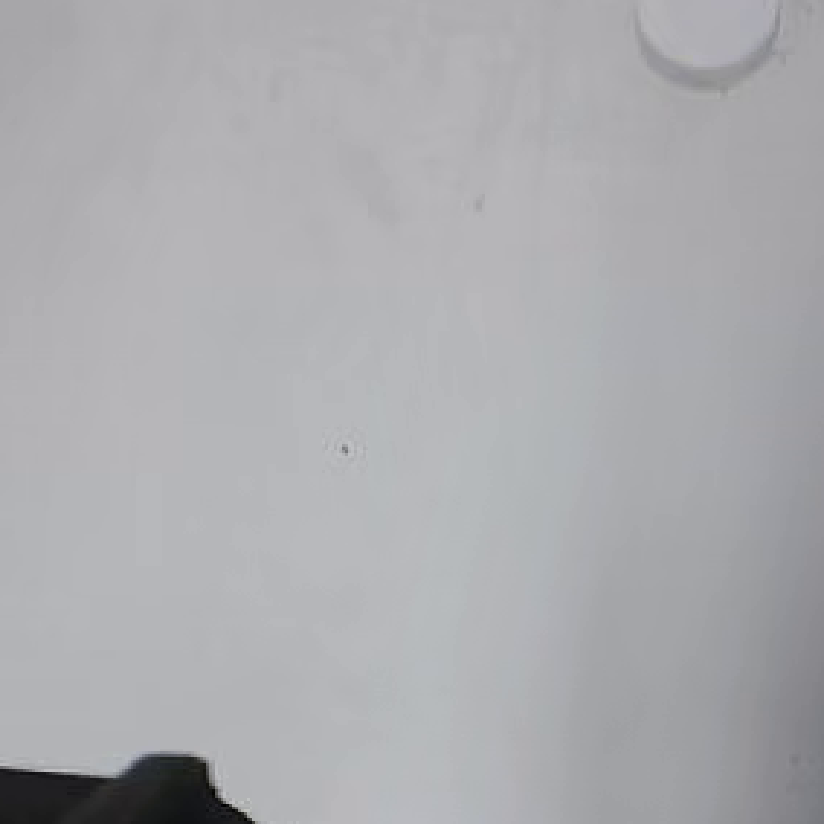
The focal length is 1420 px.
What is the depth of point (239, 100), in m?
0.410
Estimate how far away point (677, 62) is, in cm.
39.9
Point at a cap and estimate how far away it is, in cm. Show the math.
Pixel: (709, 13)
Endpoints: (636, 14), (781, 14)
Apparent size = 781 - 636 = 145 px
Actual size ≈ 4.0 cm
Depth = focal length × actual size / apparent size = 1420 × 4.0 / 145 = 39.2 cm
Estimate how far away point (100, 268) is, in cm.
40.3
